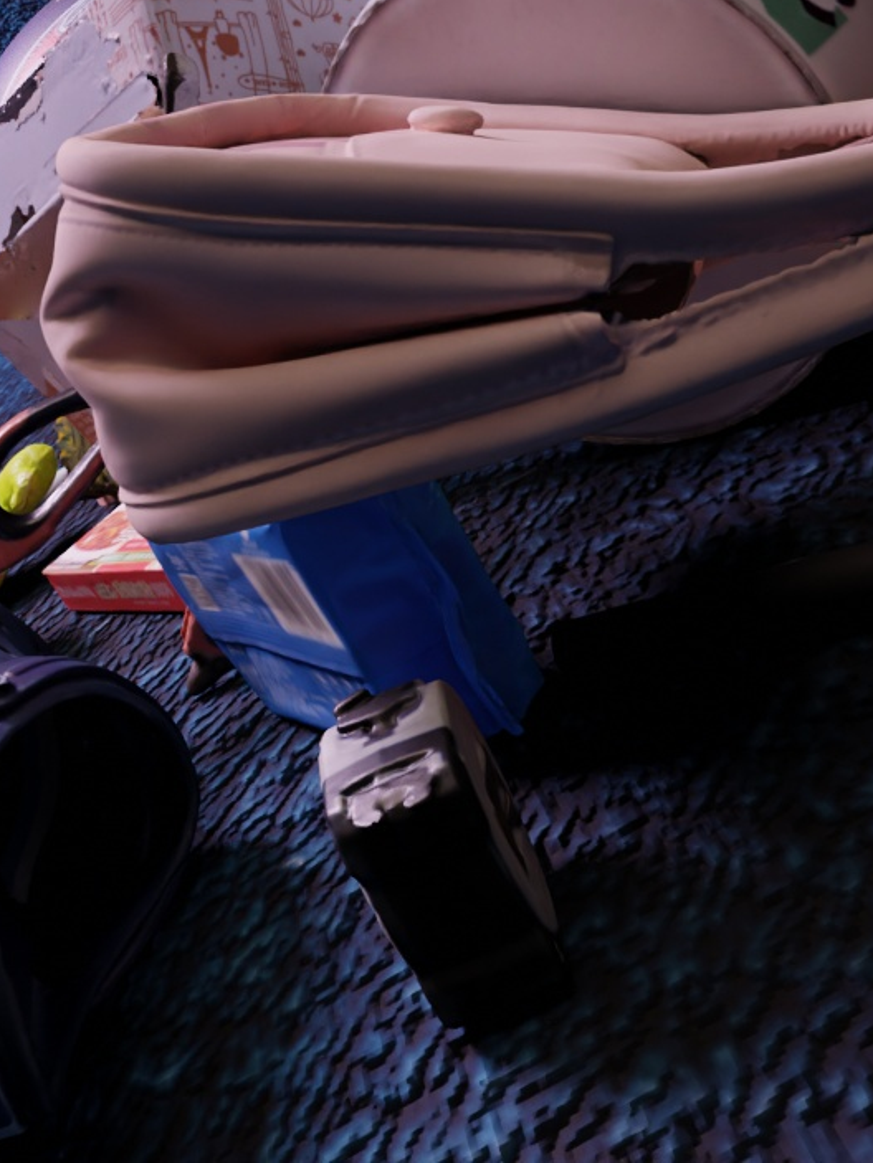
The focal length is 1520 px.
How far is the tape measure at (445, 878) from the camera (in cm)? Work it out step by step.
Opposite edges: (365, 694), (513, 1024)
True span ~ 8.1 cm
Span in the image = sqrt((513 - 365)**2 + (1024 - 694)**2) = 362 px
Depth = focal length * true span / span in the image = 1520 * 8.1 / 362 = 34.0 cm
